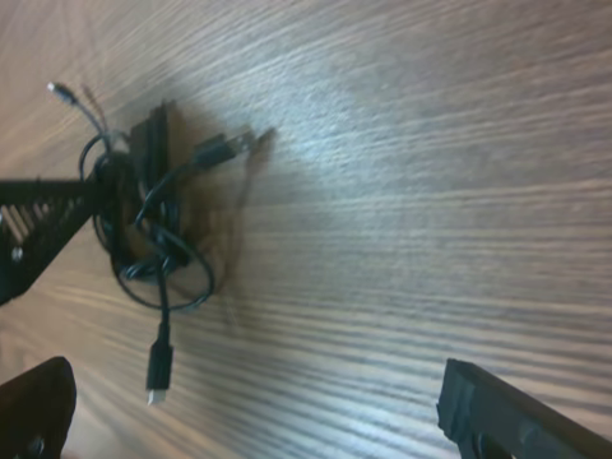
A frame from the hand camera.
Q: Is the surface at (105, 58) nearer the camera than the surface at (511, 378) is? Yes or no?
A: No
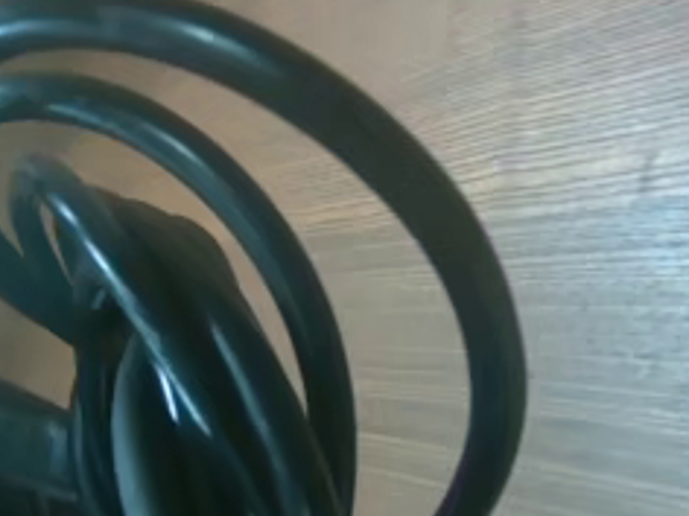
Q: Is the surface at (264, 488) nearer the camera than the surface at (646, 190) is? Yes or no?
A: Yes
